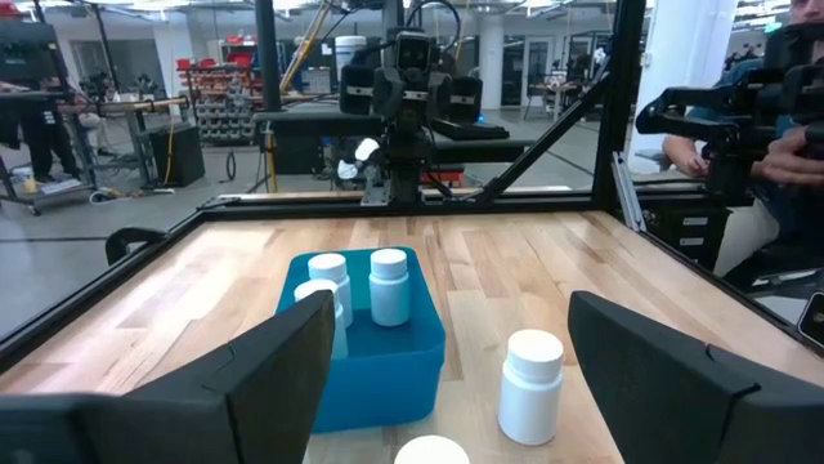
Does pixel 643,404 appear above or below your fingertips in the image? below
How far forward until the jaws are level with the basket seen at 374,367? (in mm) 142 millimeters
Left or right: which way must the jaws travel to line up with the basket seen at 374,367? left
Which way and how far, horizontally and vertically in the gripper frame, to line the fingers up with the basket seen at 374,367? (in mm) left 39 millimeters, down 128 millimeters
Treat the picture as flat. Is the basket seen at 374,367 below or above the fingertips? below
